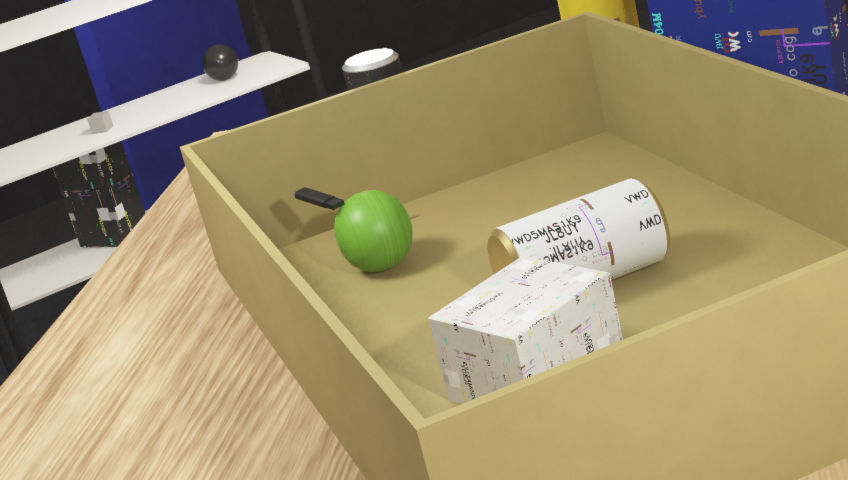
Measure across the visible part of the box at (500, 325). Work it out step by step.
True size ≈ 12.3 cm
Opposite edges: (437, 351), (611, 282)
Apparent size = sqrt((611 - 437)^2 + (351 - 282)^2) = 187 px
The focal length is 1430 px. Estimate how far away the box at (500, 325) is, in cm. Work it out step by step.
Depth = focal length * true size / apparent size = 1430 * 12.3 / 187 = 94.1 cm
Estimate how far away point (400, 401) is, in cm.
73.0
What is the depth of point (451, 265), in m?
1.165
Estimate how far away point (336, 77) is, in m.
4.913
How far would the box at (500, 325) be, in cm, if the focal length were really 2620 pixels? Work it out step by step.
Depth = focal length * true size / apparent size = 2620 * 12.3 / 187 = 172.3 cm
